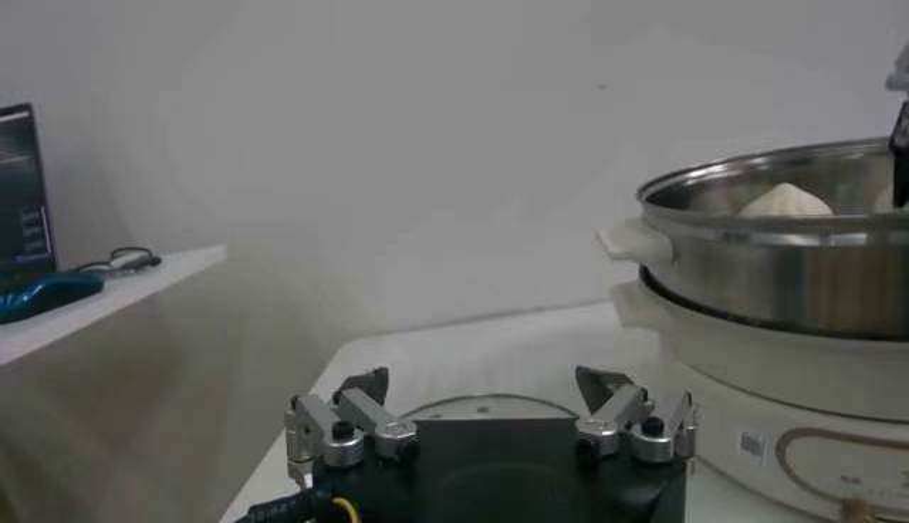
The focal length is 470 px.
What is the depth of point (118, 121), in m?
0.729
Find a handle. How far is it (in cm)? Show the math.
Pixel: (632, 242)
Edge pixels: (611, 258), (660, 235)
Size in pixels = sqrt((660 - 611)^2 + (258 - 235)^2) = 54 px
Real size: about 3.9 cm
Distance = focal length * real size / size in pixels = 470 * 3.9 / 54 = 33.9 cm
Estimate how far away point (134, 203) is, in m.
0.768
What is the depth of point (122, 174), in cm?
75.4
